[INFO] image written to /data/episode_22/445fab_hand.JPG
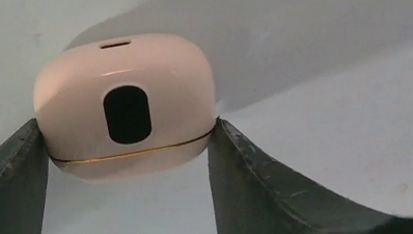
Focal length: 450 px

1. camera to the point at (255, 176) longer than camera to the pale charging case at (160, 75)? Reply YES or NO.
NO
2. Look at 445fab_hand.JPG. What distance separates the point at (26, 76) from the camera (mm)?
133 mm
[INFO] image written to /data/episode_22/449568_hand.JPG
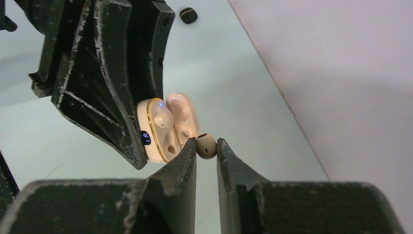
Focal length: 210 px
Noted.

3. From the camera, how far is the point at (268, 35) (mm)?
687 mm
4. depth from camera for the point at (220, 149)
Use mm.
118 mm
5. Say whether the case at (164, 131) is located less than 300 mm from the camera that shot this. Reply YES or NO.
YES
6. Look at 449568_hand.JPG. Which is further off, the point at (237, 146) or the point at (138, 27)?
the point at (237, 146)
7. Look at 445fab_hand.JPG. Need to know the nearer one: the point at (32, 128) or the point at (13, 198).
the point at (13, 198)
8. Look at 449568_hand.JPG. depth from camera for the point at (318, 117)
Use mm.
664 mm
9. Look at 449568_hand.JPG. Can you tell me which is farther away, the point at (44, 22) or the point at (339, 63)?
the point at (339, 63)
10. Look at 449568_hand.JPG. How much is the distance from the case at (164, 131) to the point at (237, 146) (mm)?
438 mm
